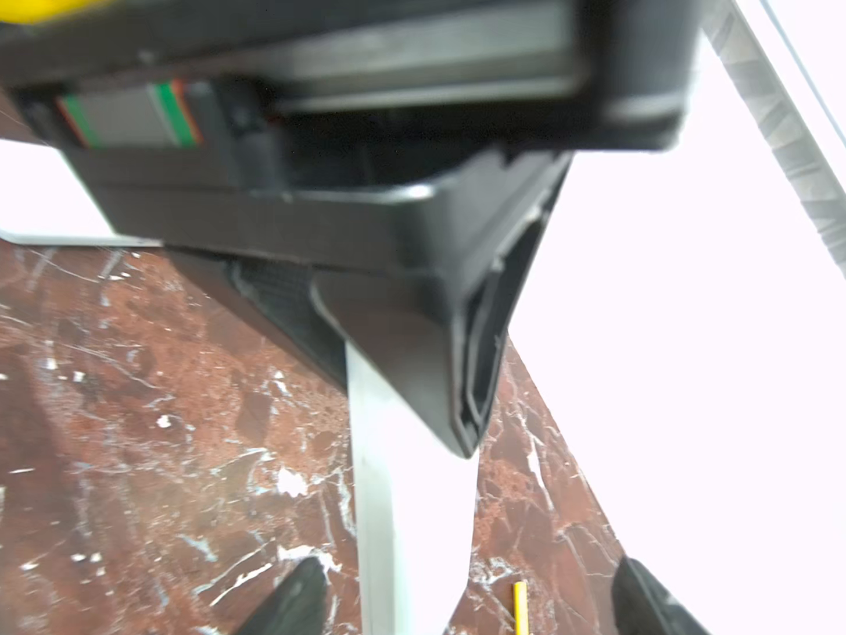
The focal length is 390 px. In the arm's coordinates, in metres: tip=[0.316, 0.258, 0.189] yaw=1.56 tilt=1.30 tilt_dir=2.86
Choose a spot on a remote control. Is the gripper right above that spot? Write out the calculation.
Remote control: at (410, 531)
Going straight down, the gripper lands at: (391, 598)
Gap right in the image ≈ -0.006 m, ignoring height (the point only appears right of the landing spot because of the viewpoint)
Gap up in the image ≈ 0.012 m
Image right, in the arm's axes = (cos(yaw), sin(yaw)) = (cos(1.56), sin(1.56)) = (0.011, 1.000)
Image up, in the arm's axes = (-sin(yaw), cos(yaw)) = (-1.000, 0.011)
Move = gap right × image right + gap up × image up = -0.006 × (0.011, 1.000) + 0.012 × (-1.000, 0.011) = (-0.012, -0.006) m
Target = tip + move = (0.316, 0.258) + (-0.012, -0.006) = (0.304, 0.252) m
Length of the move = √((-0.012)² + (-0.006)²) = 0.013 m
Lined up (within 0.02 m)? 0.013 < 0.02, so yes
